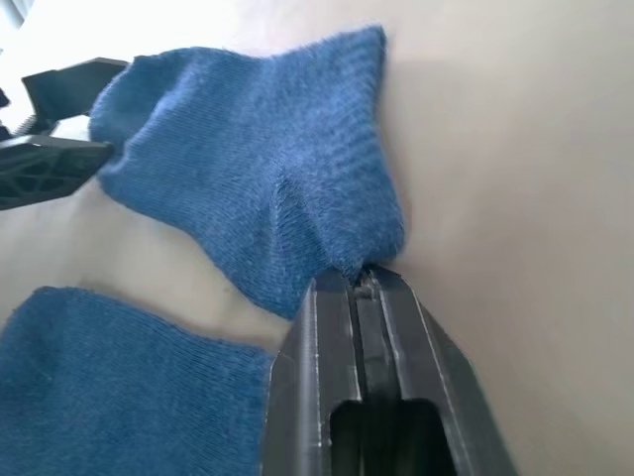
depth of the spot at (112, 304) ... 141 mm
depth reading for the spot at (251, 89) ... 144 mm
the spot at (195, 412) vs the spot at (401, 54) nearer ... The spot at (195, 412)
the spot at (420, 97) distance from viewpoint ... 131 mm
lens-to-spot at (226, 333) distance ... 120 mm
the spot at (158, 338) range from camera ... 124 mm
